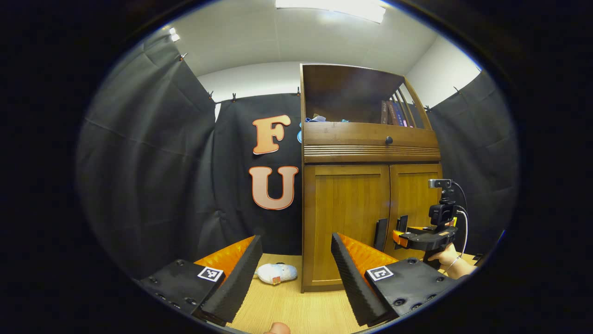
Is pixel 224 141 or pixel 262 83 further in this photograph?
pixel 262 83

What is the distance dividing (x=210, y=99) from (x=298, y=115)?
0.757 m

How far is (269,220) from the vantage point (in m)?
0.972

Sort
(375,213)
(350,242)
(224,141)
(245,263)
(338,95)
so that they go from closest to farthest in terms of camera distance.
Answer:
(245,263) < (350,242) < (375,213) < (338,95) < (224,141)

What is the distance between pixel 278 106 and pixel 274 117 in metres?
0.140

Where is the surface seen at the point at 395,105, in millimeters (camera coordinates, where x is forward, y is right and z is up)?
(663, 598, 429)

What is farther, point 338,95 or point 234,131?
point 234,131

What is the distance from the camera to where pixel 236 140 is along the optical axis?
1049mm

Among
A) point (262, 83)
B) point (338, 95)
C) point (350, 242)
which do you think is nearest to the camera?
point (350, 242)

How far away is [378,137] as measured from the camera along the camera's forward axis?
43.6 centimetres

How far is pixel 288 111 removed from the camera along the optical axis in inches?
42.48

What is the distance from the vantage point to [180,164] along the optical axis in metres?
0.625

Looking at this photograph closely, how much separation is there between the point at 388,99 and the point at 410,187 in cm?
75.5

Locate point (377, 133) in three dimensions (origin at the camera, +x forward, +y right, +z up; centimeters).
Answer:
(43.9, 28.0, 13.7)

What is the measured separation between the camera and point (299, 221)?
0.957 m

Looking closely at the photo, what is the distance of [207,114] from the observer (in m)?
0.937

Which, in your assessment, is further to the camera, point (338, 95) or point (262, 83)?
point (262, 83)

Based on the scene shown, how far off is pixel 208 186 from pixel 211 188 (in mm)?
28

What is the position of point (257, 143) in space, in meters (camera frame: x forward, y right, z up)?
(1.028, -0.272, 0.213)

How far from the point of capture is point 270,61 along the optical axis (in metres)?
2.103

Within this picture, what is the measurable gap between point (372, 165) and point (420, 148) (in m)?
0.244

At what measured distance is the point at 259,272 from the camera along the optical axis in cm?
49.8

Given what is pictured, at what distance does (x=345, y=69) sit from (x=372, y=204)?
29.81 inches
